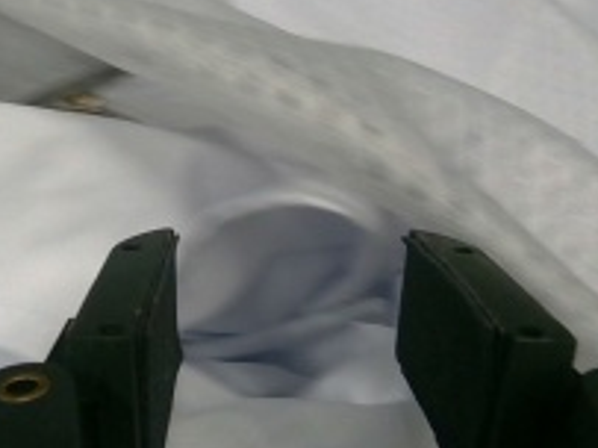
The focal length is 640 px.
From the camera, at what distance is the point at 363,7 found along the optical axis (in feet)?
0.883

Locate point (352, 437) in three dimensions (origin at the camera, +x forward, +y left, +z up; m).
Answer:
(0.183, -0.015, -0.061)

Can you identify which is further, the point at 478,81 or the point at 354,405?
the point at 478,81

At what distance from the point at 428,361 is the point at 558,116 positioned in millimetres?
185

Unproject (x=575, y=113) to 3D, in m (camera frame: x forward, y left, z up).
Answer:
(0.253, -0.102, 0.041)

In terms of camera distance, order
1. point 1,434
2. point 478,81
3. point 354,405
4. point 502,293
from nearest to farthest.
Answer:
point 1,434
point 502,293
point 354,405
point 478,81

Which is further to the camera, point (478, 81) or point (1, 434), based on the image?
point (478, 81)

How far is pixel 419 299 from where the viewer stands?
9.9cm

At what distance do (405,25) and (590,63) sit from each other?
7.2 centimetres

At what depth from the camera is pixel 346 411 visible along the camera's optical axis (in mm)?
187

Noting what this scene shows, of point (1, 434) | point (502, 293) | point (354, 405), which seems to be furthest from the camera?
point (354, 405)

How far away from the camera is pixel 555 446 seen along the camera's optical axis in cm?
7.6

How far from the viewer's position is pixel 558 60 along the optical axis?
0.262 meters

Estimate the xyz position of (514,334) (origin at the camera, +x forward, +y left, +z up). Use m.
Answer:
(0.075, -0.024, -0.013)

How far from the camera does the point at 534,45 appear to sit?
26.6 centimetres

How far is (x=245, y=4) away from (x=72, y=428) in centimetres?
22.9

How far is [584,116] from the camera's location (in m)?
0.252

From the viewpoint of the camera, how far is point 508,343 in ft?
0.246

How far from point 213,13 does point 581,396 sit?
8.70 inches

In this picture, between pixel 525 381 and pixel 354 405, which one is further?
pixel 354 405

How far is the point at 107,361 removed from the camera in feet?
0.230
